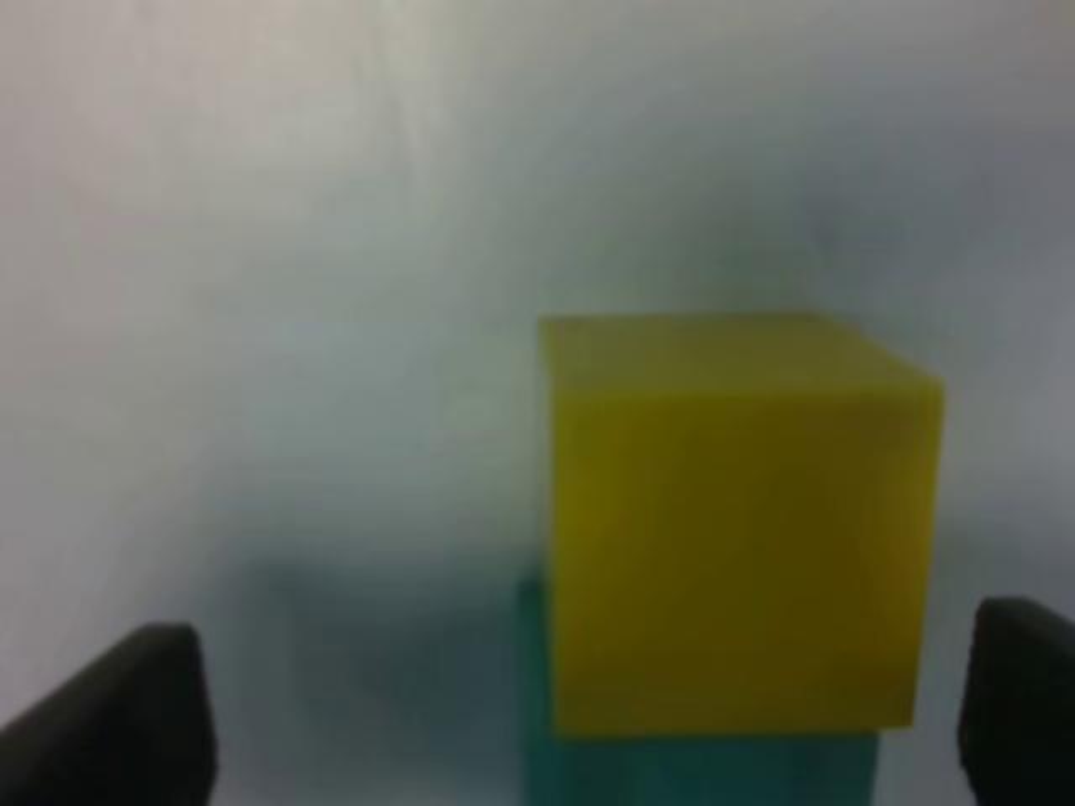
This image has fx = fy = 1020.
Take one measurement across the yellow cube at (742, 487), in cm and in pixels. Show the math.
True size ≈ 5.1 cm
Edges: (740, 316), (747, 733)
Size in the image = √((747 − 740)² + (733 − 316)²) = 417 px
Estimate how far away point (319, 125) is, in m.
0.124
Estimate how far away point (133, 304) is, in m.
0.127
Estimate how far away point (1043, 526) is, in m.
0.148
